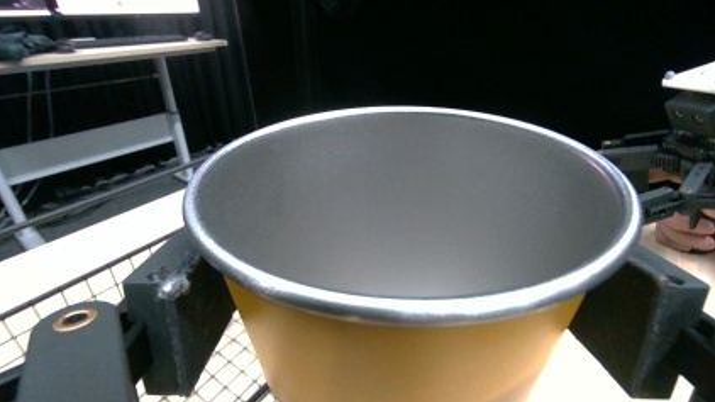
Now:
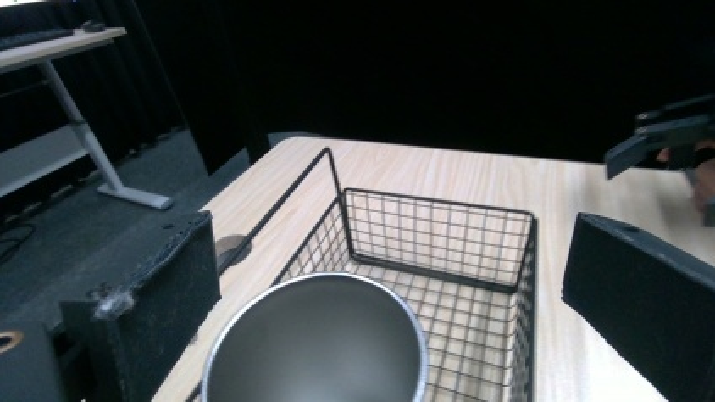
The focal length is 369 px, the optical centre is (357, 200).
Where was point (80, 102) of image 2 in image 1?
[178, 97]
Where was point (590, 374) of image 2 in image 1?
hidden
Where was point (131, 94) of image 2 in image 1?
[220, 97]
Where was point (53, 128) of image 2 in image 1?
[151, 113]
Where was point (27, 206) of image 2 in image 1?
[116, 175]
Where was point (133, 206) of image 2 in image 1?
hidden
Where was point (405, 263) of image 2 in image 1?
hidden
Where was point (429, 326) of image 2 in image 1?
hidden
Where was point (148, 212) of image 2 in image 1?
hidden
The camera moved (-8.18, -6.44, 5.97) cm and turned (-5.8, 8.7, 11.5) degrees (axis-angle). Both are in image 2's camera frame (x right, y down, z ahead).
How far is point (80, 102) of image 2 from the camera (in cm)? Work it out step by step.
Same point in image 1: (178, 97)
Lens distortion: small
With the camera's turn undone = (178, 97) rotated by (5.8, -8.7, -11.5) degrees = (72, 93)
Shift in y = 93 - 102 = -9 px, too small to triangulate
Estimated depth ≈ 191.2 cm
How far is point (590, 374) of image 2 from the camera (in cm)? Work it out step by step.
Same point in image 1: hidden, so can't triangulate
Estimated depth ≈ 23.5 cm
